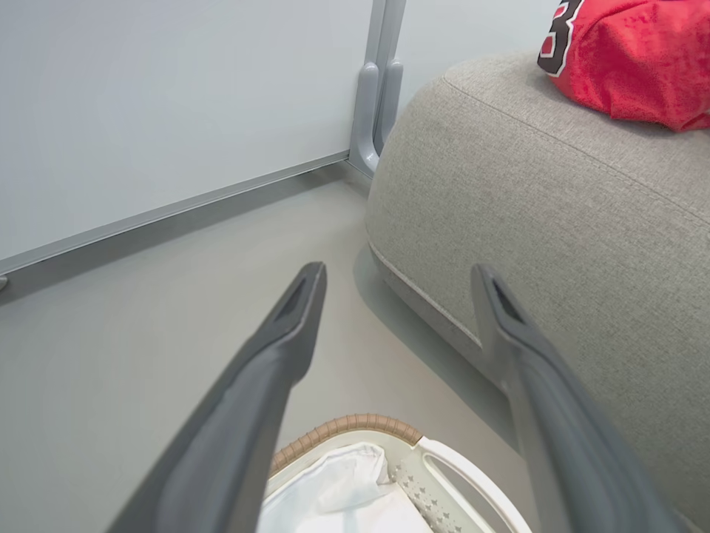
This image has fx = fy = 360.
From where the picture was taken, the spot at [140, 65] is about 39.6 cm away.
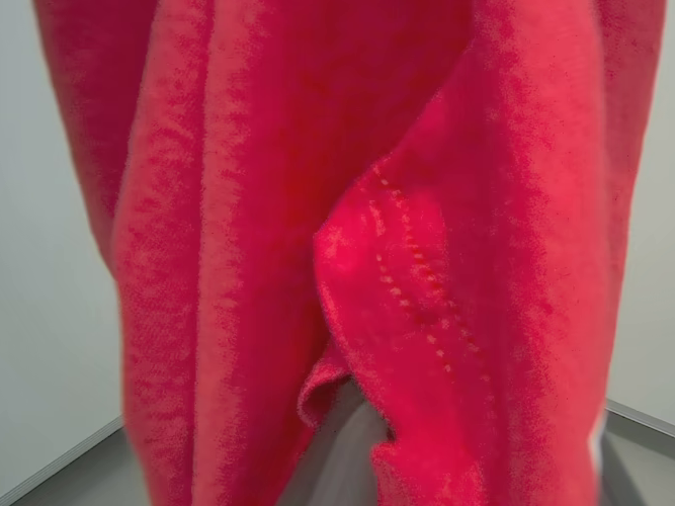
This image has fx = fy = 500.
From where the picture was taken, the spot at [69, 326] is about 61.2 cm away.
